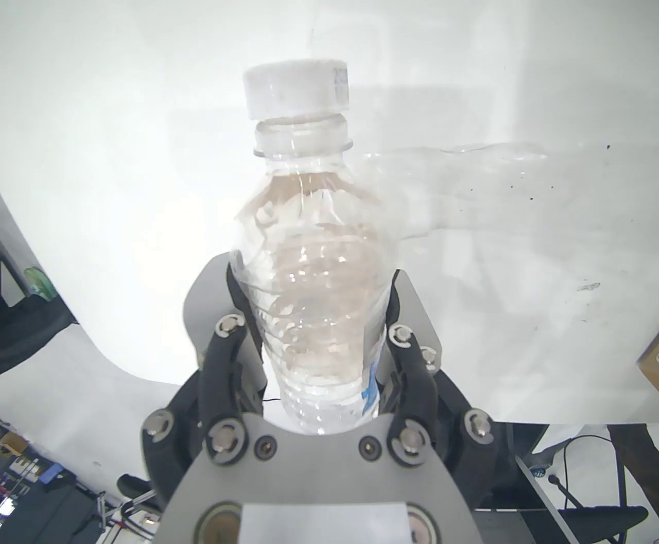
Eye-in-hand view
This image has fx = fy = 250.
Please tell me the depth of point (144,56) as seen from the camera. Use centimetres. It's about 11.7 cm away.
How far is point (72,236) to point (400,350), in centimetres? 25.8 cm or so.
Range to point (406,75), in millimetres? I'd say 105 mm.
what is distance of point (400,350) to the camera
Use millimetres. I'd say 85 mm.
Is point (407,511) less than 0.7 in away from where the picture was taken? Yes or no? no
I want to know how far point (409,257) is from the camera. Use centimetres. 15.0 cm, roughly.
